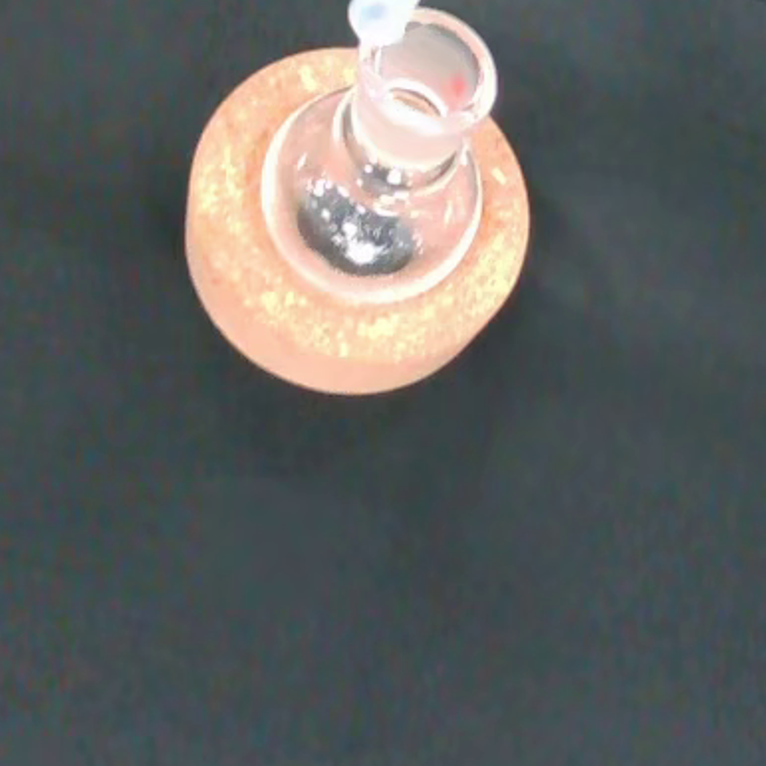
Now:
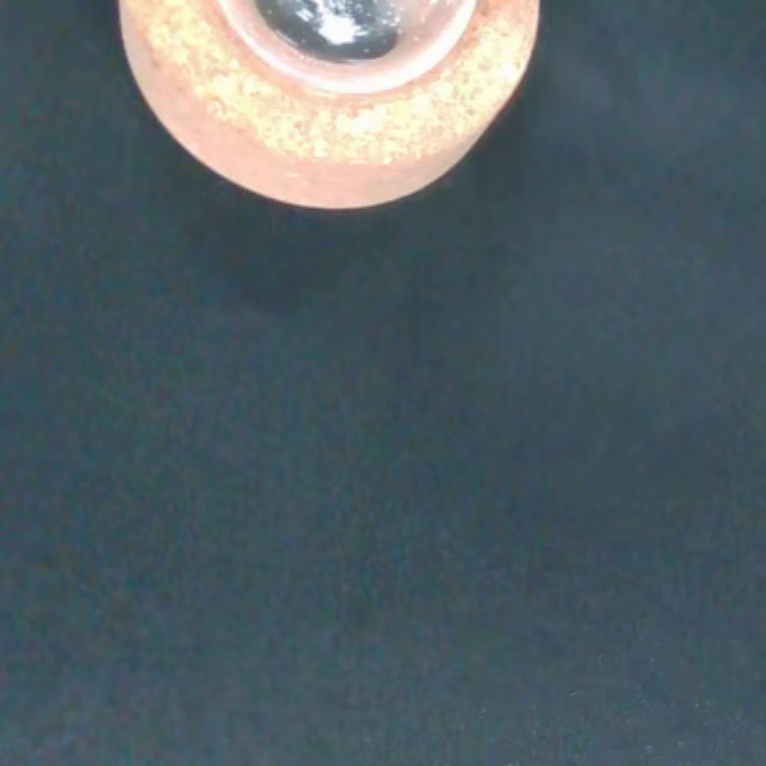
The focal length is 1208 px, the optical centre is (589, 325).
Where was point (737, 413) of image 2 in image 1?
[690, 577]
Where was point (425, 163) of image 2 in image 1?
[428, 360]
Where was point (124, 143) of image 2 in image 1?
[179, 338]
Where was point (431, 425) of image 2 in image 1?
[424, 583]
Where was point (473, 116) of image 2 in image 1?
[470, 322]
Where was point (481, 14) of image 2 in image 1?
[480, 239]
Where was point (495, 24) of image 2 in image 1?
[491, 247]
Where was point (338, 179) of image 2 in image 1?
[356, 373]
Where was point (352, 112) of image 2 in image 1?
[371, 319]
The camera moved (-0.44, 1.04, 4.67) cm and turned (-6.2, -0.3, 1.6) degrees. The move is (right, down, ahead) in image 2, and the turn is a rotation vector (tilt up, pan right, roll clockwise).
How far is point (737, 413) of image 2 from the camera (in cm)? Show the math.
In image 1: (690, 577)
Lens distortion: small
Without the rotation = (690, 577) rotated by (6.2, 0.3, -1.6) degrees = (700, 440)
Parallax in x = 700 - 737 = -37 px
Pixels from centre = 700 - 589 = 111 px
Depth = (focal length * move right - pixels from centre * move ahead) / parallax = (1208 * (-0.44) - 111 * 4.67) / (-37) = (-531.52 - 518.37) / (-37) = -1049.89 / (-37) = 28.4 cm
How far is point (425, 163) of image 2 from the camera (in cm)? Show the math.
In image 1: (428, 360)
Lens distortion: small
Without the rotation = (428, 360) rotated by (6.2, 0.3, -1.6) degrees = (433, 234)
Parallax in y = 234 - 163 = 71 px
Pixels from centre = 234 - 325 = -91 px
Depth = (focal length * move down - pixels from centre * move ahead) / parallax = (1208 * 1.04 - (-91) * 4.67) / 71 = (1256.32 - (-424.97)) / 71 = 1681.29 / 71 = 23.7 cm
